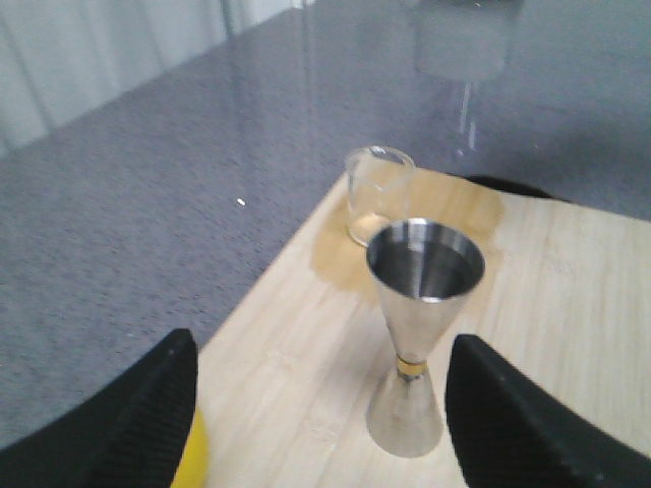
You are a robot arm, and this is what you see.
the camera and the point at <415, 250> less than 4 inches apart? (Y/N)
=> N
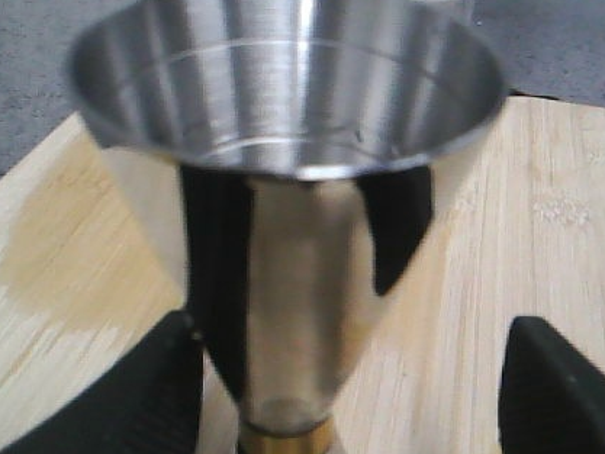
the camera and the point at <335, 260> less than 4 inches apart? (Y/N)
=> Y
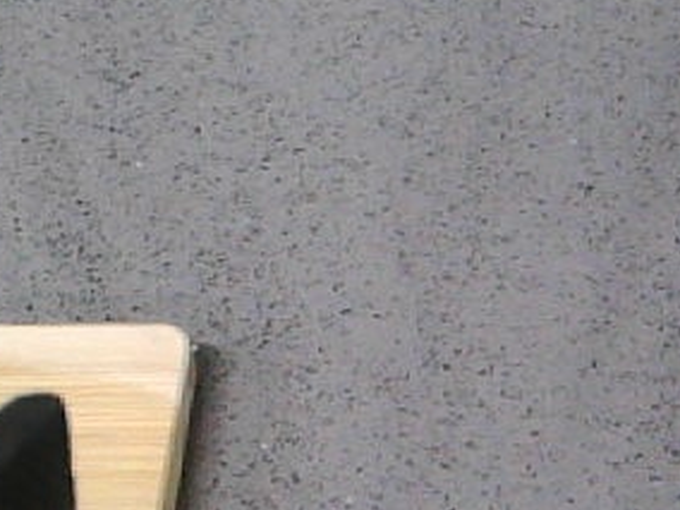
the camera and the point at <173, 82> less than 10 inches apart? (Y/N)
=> N
